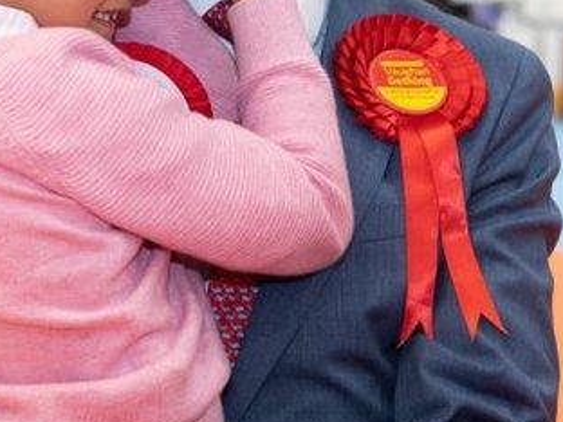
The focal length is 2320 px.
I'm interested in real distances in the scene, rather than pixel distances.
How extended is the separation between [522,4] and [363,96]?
626 inches

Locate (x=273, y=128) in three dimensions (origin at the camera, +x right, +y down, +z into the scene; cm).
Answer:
(-1, -6, 174)

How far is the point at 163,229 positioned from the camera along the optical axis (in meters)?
1.66

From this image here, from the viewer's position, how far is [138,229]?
5.47 ft

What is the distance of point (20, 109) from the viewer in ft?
5.41

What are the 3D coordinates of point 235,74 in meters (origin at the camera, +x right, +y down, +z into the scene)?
(-0.04, -0.11, 1.90)

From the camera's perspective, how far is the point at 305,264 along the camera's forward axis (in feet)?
5.70

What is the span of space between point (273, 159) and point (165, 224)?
3.7 inches

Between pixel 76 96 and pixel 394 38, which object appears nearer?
pixel 76 96

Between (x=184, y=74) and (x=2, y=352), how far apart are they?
0.92 feet

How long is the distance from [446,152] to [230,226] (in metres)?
0.26

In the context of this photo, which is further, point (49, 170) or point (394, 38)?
point (394, 38)

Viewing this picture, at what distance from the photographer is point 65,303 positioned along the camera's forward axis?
1668 millimetres

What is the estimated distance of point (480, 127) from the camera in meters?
1.89

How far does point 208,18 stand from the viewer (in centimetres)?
197

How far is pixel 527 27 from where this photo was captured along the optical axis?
55.0 feet

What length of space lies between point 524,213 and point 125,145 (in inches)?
15.7

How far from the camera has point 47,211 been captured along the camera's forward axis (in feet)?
5.46

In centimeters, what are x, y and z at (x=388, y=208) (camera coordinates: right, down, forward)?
(9, 0, 186)

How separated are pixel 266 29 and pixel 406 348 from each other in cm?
28
